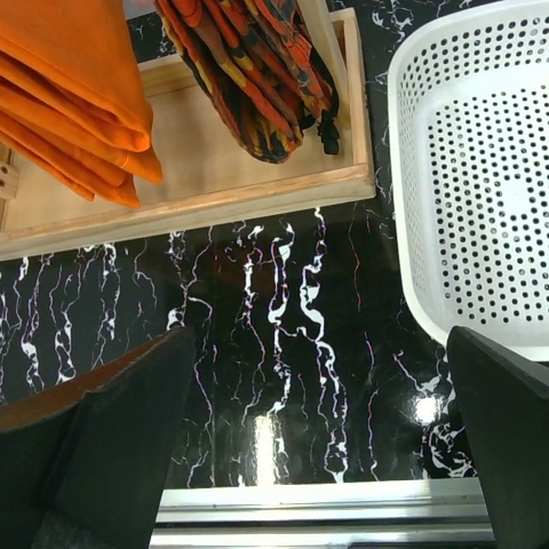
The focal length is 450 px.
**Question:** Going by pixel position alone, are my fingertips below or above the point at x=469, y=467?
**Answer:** above

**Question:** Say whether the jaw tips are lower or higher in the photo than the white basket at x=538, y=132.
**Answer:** lower

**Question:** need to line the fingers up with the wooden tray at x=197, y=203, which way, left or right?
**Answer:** left

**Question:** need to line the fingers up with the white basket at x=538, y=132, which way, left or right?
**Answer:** right

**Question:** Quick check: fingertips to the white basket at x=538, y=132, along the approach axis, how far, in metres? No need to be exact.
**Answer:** 0.35 metres

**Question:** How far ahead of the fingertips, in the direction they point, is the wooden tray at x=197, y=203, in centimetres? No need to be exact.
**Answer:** 32 centimetres

